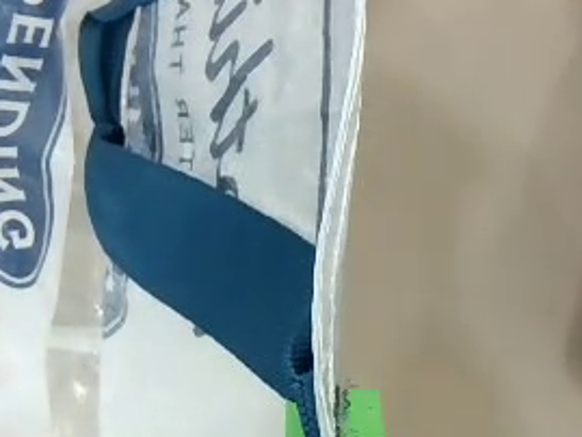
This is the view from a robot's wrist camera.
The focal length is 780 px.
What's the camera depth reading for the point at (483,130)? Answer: 13.9 in.
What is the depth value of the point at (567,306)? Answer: 14.1 in.
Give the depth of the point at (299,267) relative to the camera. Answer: 5.5 in.
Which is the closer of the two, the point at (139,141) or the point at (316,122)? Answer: The point at (316,122).
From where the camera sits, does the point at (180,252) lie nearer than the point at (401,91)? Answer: Yes.
